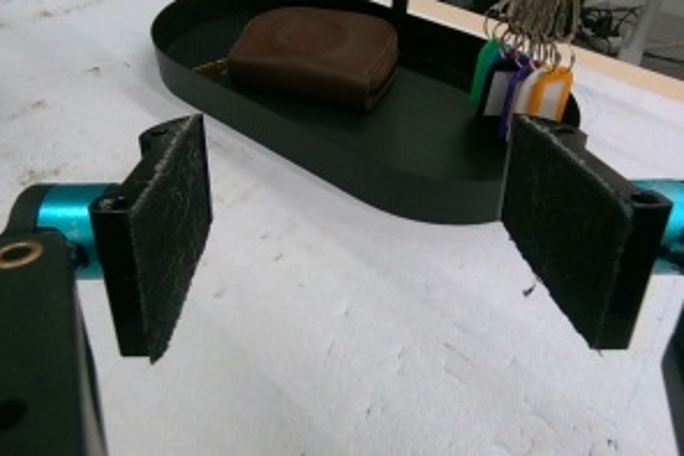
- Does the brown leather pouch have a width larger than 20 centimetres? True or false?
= false
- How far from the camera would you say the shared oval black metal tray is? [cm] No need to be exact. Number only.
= 29
